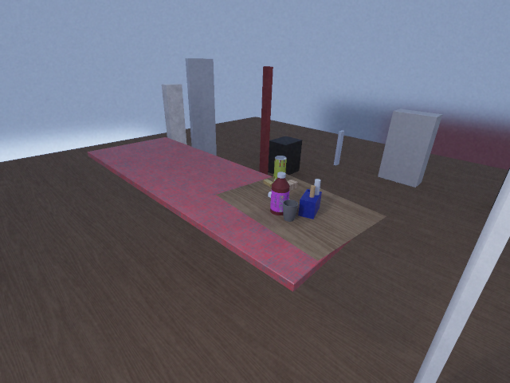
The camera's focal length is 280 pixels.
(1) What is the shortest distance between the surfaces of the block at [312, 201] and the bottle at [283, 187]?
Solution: Roughly 4.4 centimeters.
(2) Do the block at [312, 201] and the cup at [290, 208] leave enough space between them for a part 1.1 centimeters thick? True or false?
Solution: True.
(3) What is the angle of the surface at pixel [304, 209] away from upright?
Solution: Roughly 0°.
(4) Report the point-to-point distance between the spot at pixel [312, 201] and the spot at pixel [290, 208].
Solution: Roughly 9.3 centimeters.
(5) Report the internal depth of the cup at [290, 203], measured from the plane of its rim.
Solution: Roughly 6.4 centimeters.
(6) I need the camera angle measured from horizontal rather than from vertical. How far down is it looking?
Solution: Roughly 26°.
